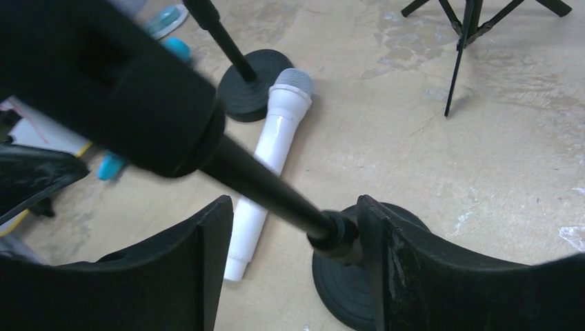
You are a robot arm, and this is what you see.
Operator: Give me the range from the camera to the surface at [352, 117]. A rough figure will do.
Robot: Looks like 33 centimetres.
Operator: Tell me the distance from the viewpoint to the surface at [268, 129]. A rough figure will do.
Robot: That's 32 centimetres.
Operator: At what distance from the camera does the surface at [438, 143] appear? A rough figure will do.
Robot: The depth is 29 centimetres.
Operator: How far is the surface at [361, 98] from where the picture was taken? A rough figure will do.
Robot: Around 34 centimetres.
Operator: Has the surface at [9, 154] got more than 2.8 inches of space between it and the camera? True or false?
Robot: True.
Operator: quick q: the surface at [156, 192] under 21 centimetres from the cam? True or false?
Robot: False.
